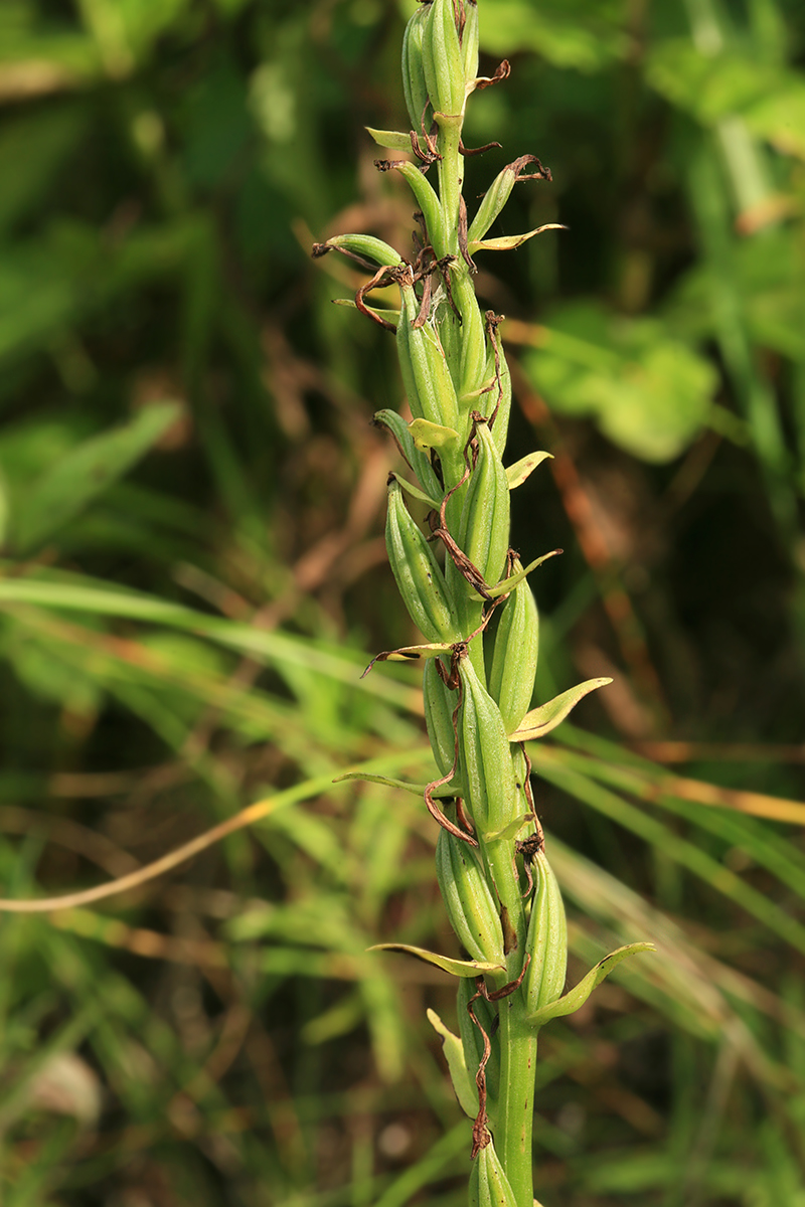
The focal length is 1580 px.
The ribbed seed capsule at (484, 755) and the broad green leaf at (86, 475) are 14.5 centimeters apart.
The depth of the ribbed seed capsule at (484, 755) is 14.2 centimeters.
In the real scene, the spot at (668, 151) and the spot at (518, 33) are separated by 4.7 centimeters, point to point.
From the lens, the broad green leaf at (86, 475) is about 26.9 centimeters away.
